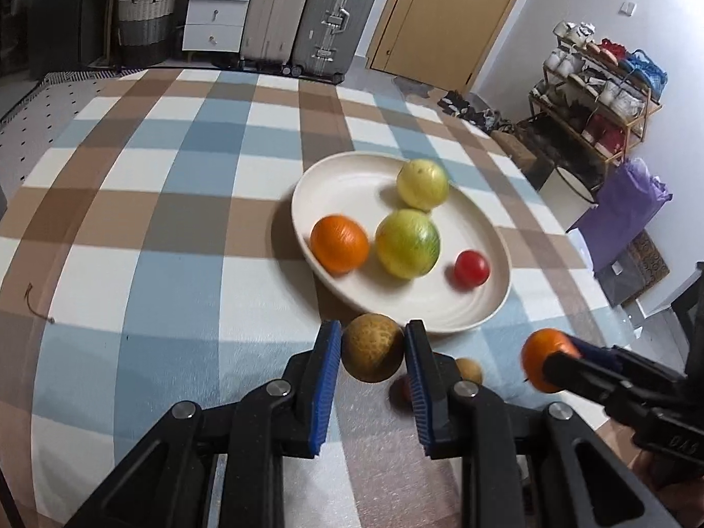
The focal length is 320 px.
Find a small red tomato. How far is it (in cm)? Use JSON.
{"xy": [470, 264], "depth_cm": 25.0}
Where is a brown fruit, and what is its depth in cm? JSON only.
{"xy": [374, 338], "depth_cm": 12.6}
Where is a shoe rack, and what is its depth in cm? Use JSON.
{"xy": [632, 130], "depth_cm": 106.1}
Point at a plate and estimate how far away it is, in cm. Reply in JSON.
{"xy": [354, 185], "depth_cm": 29.9}
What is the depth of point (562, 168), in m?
1.347
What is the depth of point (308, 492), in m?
0.126
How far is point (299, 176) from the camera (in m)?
0.294
